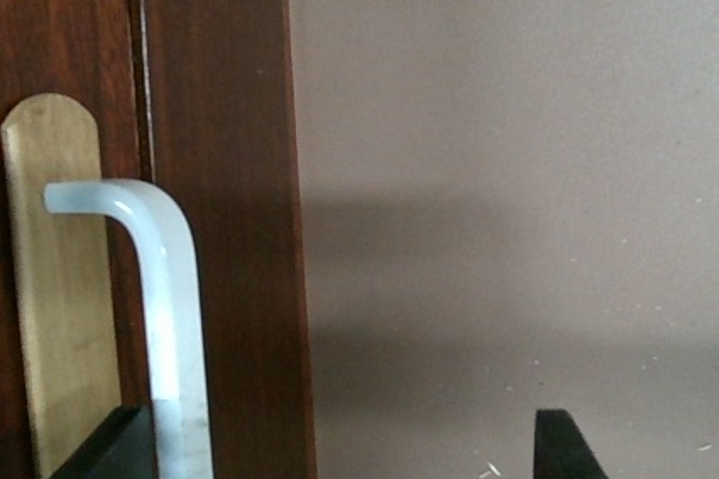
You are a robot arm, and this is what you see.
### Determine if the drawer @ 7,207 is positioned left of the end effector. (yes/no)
Yes.

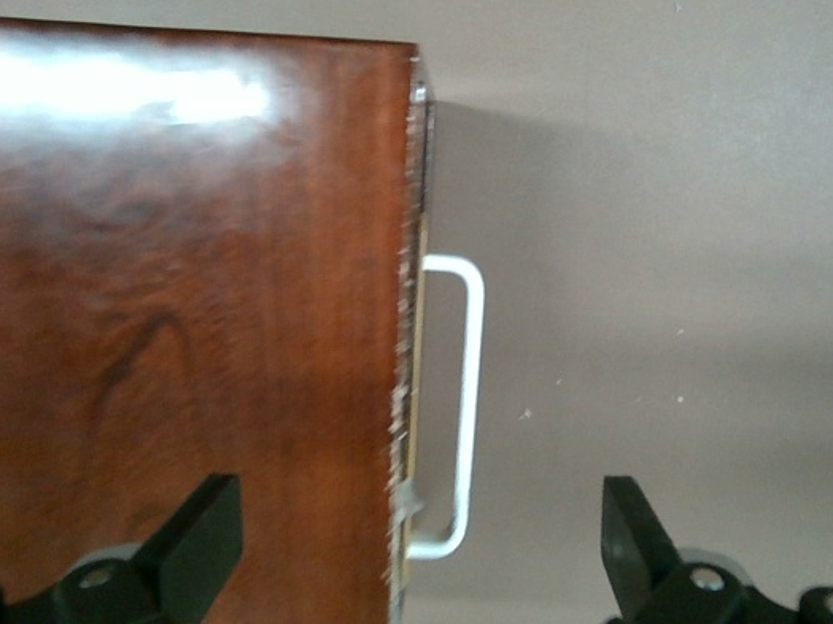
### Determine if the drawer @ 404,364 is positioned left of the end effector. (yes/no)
Yes.

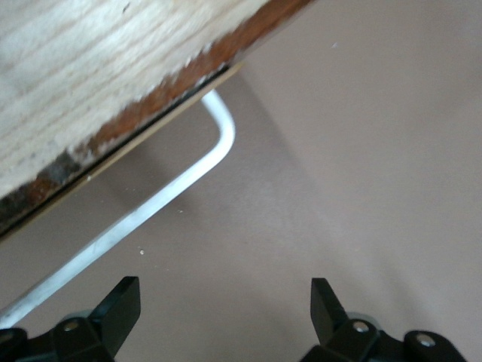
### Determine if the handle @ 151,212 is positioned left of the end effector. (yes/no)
Yes.

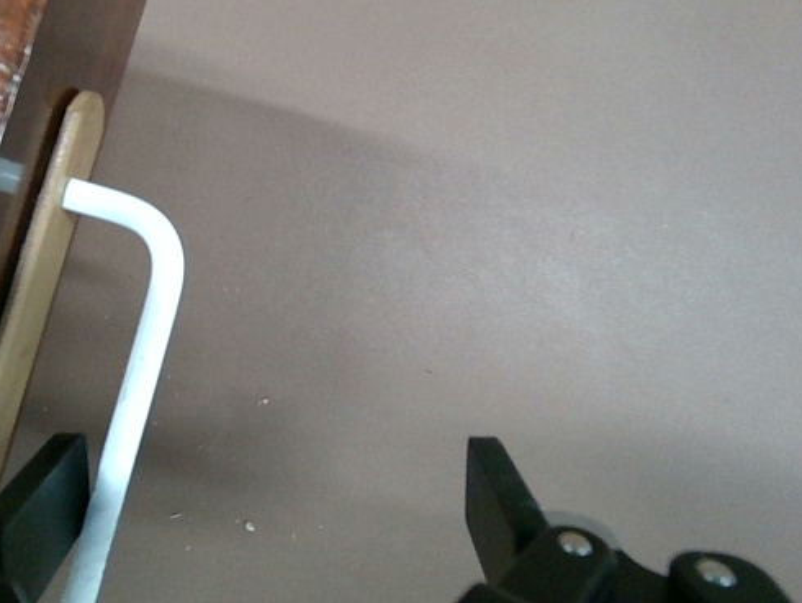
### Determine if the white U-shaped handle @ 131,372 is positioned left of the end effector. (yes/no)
Yes.

